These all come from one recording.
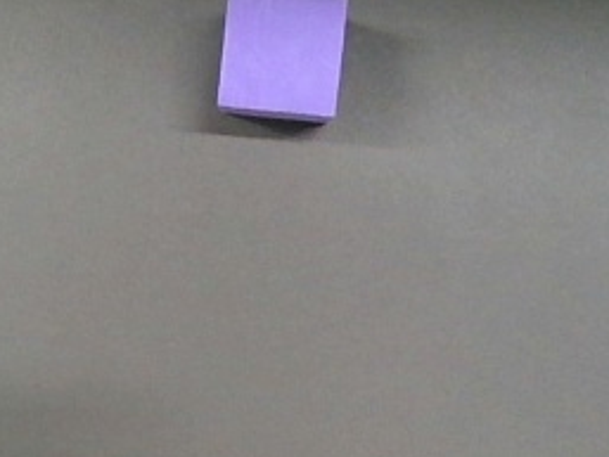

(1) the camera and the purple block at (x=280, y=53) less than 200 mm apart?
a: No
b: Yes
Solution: a
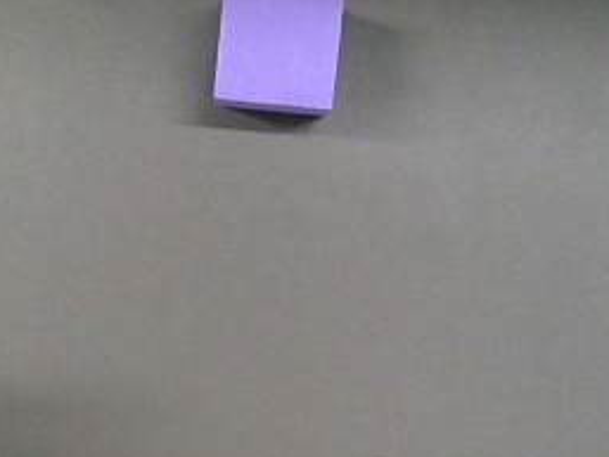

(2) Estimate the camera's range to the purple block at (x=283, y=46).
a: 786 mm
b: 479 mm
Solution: b
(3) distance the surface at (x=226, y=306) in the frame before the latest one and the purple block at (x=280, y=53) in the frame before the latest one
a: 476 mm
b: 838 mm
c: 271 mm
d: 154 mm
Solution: d
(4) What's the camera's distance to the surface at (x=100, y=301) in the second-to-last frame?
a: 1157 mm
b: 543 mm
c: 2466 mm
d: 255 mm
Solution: b
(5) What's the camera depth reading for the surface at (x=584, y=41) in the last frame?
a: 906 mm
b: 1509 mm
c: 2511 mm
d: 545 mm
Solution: d
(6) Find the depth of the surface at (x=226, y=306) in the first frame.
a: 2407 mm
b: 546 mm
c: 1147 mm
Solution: b
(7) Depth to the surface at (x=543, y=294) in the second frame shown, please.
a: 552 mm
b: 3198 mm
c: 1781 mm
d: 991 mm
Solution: a
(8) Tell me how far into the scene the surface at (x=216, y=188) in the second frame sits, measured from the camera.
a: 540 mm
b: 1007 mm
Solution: a
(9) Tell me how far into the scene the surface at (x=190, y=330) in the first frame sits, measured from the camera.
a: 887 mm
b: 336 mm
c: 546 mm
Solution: c
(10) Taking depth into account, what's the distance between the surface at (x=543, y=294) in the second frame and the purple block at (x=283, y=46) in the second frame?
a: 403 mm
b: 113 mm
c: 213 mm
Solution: c
